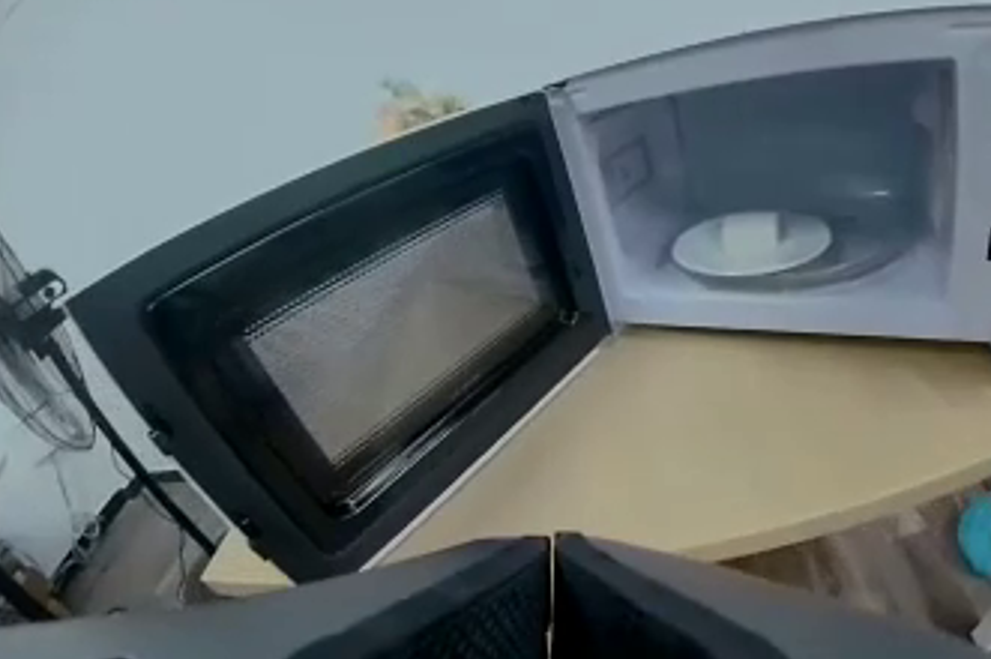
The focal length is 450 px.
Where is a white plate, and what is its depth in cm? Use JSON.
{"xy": [741, 244], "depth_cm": 41.4}
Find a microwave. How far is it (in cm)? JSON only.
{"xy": [333, 345], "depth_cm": 25.9}
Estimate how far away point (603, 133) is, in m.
0.402
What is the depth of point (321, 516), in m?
0.251
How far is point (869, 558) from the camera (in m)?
0.771
